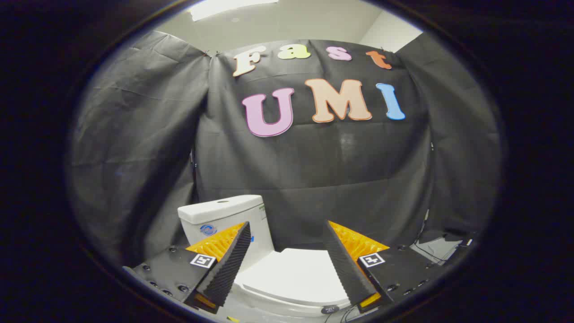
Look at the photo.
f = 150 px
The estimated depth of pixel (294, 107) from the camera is 74 centimetres.
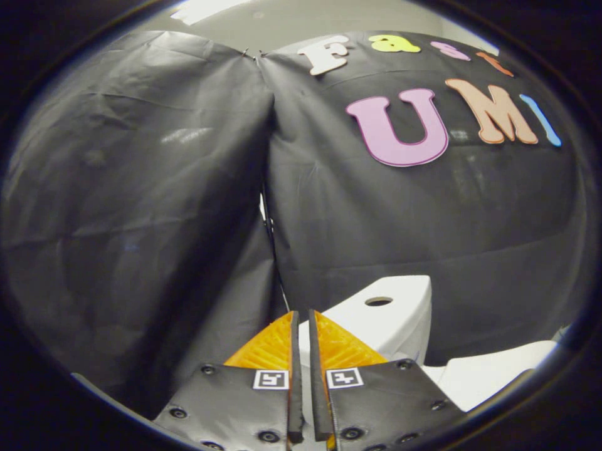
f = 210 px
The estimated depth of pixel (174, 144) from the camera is 42 centimetres.
